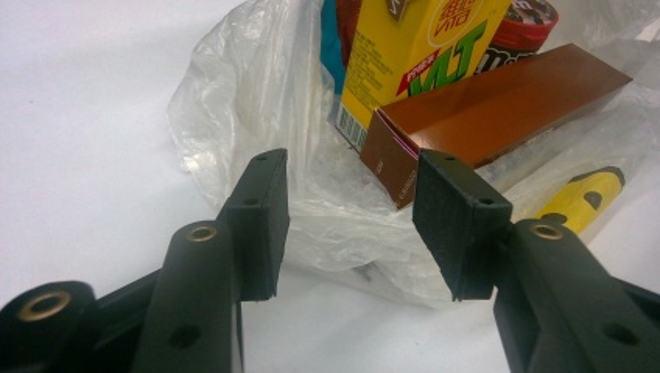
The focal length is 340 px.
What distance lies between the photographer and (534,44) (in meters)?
0.21

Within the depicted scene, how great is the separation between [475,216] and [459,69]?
0.14 m

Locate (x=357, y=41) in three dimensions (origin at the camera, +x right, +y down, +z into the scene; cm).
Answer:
(1.5, -7.7, 17.9)

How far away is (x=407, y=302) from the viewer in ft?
0.53

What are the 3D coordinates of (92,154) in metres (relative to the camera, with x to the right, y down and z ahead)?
(-0.134, -0.018, 0.190)

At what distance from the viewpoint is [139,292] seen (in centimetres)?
6.7

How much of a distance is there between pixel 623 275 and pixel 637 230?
0.143ft

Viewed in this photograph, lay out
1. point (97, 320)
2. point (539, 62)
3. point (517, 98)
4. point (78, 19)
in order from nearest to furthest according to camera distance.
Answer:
point (97, 320)
point (517, 98)
point (539, 62)
point (78, 19)

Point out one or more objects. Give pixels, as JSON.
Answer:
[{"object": "plastic bag", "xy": [257, 117]}]

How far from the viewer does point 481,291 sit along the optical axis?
82mm

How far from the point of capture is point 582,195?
0.18m

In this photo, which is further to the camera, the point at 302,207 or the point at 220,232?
the point at 302,207

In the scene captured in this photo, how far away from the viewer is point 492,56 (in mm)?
221

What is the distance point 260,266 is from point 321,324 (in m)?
0.08

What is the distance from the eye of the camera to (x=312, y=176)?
0.19m

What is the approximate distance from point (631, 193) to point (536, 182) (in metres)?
0.11

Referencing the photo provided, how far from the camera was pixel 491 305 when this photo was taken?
6.60 inches
